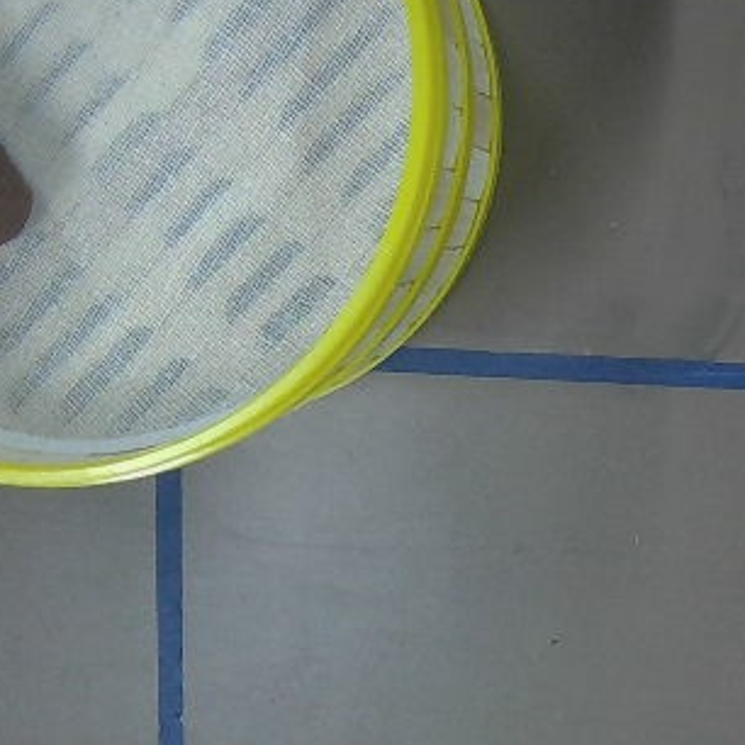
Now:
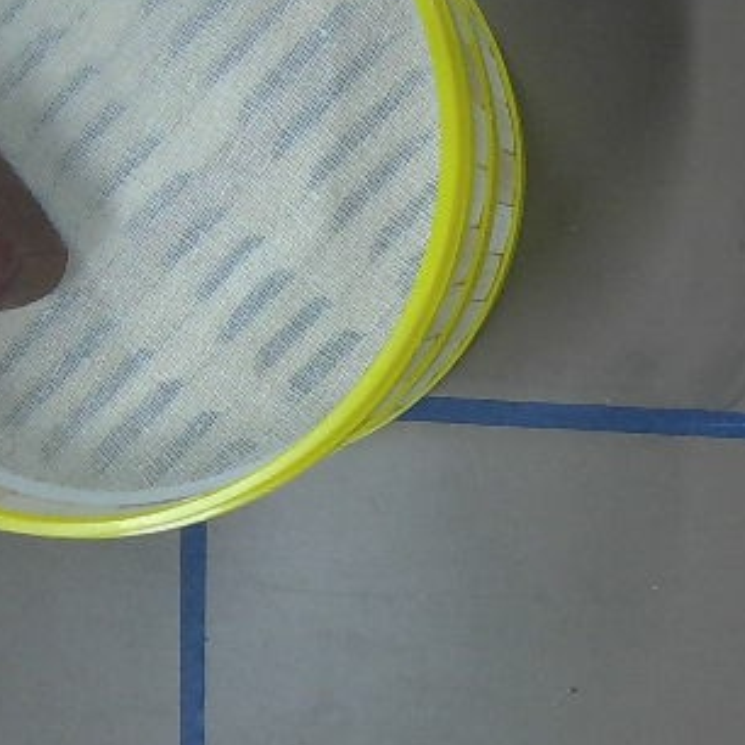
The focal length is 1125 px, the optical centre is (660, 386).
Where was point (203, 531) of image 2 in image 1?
[177, 483]
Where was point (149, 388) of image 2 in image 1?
[118, 335]
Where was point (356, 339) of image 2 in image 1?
[329, 284]
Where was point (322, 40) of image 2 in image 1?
out of view
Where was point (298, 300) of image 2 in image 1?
[269, 245]
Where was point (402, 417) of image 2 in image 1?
[380, 367]
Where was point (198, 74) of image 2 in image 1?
[163, 11]
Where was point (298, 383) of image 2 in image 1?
[270, 330]
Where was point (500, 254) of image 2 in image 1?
[477, 200]
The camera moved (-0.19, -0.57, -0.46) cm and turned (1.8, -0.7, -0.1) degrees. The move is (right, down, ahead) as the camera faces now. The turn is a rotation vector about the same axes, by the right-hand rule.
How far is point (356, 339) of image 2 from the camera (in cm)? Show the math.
In image 1: (329, 284)
Lens distortion: small
With the camera's turn undone = (329, 284) rotated by (-1.8, 0.7, 0.1) degrees = (345, 319)
Parallax in y = 319 - 339 = -20 px
Pixels from centre = 319 - 386 = -67 px
Depth = (focal length * move down - pixels from centre * move ahead) / parallax = (1125 * (-0.57) - (-67) * (-0.46)) / (-20) = (-641.25 - 30.82) / (-20) = -672.07 / (-20) = 33.6 cm
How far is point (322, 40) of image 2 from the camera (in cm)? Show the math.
In image 1: out of view, so can't triangulate
Estimated depth ~ 32.8 cm
